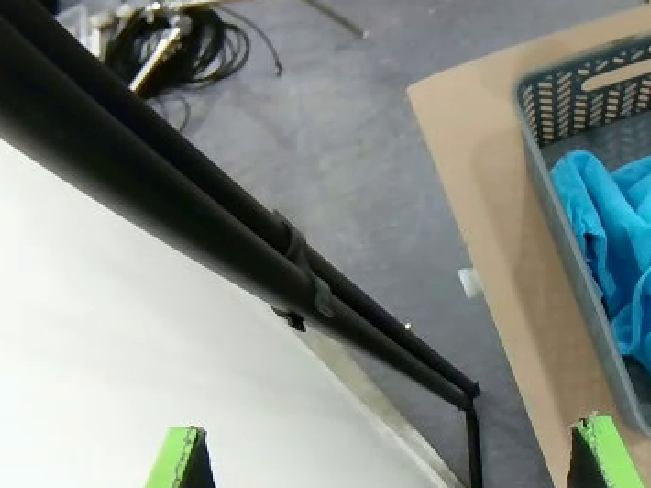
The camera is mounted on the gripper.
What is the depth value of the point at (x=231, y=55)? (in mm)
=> 1876 mm
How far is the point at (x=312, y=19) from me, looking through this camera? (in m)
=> 1.835 m
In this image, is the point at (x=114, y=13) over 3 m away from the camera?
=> no
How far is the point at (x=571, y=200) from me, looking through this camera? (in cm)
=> 51.6 cm
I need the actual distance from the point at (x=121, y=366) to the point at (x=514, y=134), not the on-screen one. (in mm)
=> 469 mm
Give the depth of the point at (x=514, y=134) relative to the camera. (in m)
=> 0.621 m
